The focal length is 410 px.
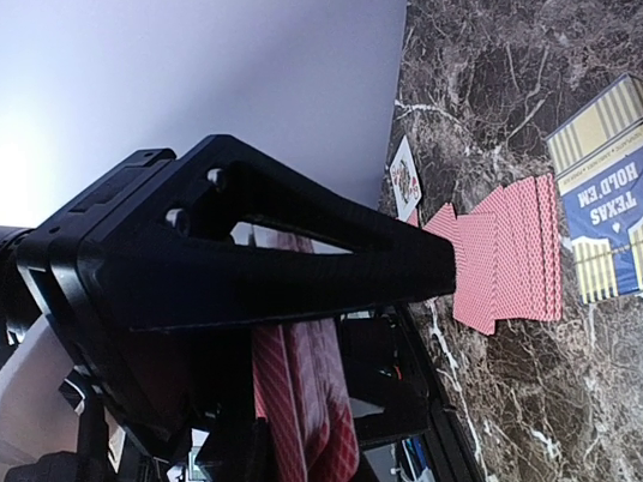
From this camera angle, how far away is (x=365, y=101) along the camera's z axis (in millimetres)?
512

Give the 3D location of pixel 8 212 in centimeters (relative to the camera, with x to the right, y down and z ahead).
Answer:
(-48.4, -4.1, 50.9)

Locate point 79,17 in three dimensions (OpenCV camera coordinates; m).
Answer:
(-0.291, -0.273, 0.388)

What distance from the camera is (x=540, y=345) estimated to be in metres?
0.228

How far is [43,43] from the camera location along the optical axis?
0.392 meters

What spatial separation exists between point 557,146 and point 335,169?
393 mm

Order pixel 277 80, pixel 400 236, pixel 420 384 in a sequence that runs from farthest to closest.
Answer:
1. pixel 277 80
2. pixel 420 384
3. pixel 400 236

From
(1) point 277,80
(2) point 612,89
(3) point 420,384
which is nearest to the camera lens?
(2) point 612,89

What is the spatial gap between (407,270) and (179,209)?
0.052 metres

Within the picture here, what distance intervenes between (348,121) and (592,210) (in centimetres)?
39.7

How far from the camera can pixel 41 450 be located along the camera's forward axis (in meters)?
0.079

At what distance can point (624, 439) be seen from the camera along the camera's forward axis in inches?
5.93

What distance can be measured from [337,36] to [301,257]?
452 millimetres

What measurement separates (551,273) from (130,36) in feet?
1.621

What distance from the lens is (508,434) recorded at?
249mm

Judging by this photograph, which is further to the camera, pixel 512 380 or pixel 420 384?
pixel 420 384

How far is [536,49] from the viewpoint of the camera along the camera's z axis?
21.9 cm

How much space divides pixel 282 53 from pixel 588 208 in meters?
0.401

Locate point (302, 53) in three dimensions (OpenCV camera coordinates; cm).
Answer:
(-2.1, -22.8, 46.5)

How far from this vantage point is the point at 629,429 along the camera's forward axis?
14.9 centimetres

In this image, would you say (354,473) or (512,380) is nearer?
(354,473)

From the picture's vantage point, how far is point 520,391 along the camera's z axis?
24.4cm

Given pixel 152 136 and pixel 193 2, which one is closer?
pixel 193 2
